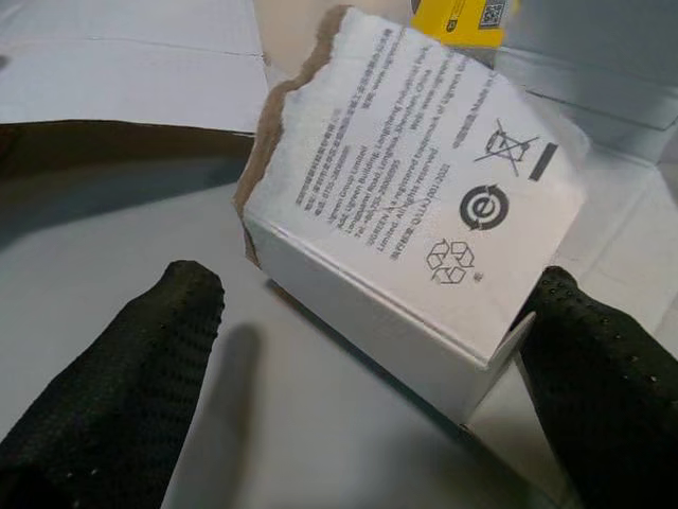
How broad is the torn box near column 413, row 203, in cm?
6.1

